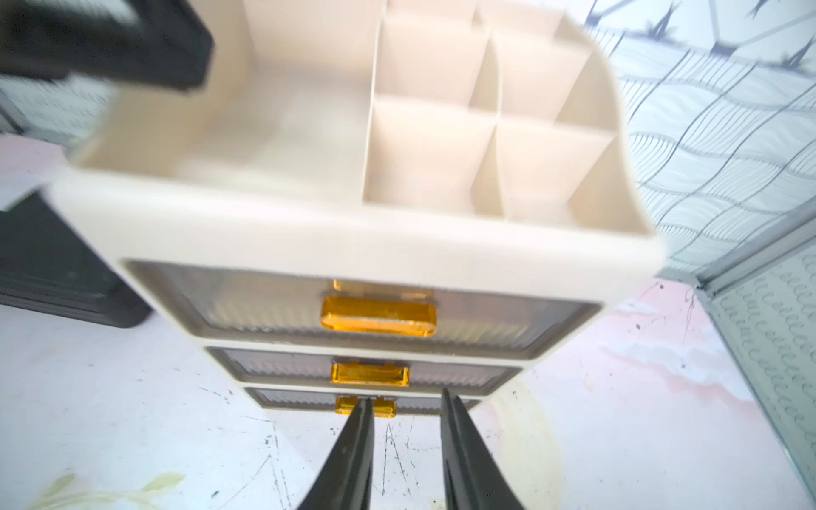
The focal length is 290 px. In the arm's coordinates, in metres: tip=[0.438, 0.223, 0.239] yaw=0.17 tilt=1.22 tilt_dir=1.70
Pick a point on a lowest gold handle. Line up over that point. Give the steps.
Lowest gold handle: pixel (386, 406)
Going straight down, the gripper lands at: (372, 489)
Gap right in the picture ≈ 0.003 m
Gap up in the picture ≈ 0.043 m
Picture right, in the arm's axes = (cos(yaw), sin(yaw)) = (cos(0.17), sin(0.17)) = (0.986, 0.169)
Picture up, in the arm's axes = (-sin(yaw), cos(yaw)) = (-0.169, 0.986)
Move = gap right · picture right + gap up · picture up = 0.003 · (0.986, 0.169) + 0.043 · (-0.169, 0.986) = (-0.004, 0.043) m
Goal = tip + move = (0.438, 0.223) + (-0.004, 0.043) = (0.434, 0.266) m
Length of the move = √((-0.004)² + 0.043²) = 0.043 m
Lined up before moving (within 0.02 m)? 0.043 ≥ 0.02, so no
